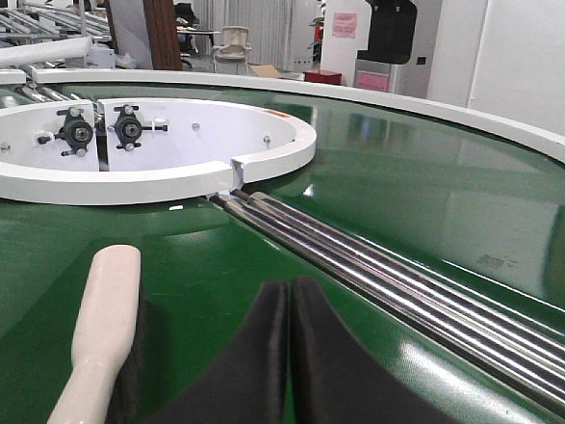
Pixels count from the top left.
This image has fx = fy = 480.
Using depth, how far is the surface at (157, 25) from the surface at (110, 128)? Answer in a sentence.
Going straight from the surface at (157, 25) to the surface at (110, 128) covers 110.0cm.
The surface at (157, 25) is how far from the camera? Answer in a sentence.
The surface at (157, 25) appears at a camera distance of 200.8cm.
Which one is deeper in the image, the surface at (310, 217) or the surface at (30, 91)? Answer in a sentence.
In terms of distance to the camera, between the surface at (30, 91) and the surface at (310, 217) the larger belongs to the surface at (30, 91).
how far apart the surface at (200, 343) and the surface at (457, 120)
Answer in a sentence.
The straight-line distance between the surface at (200, 343) and the surface at (457, 120) is 110.1cm.
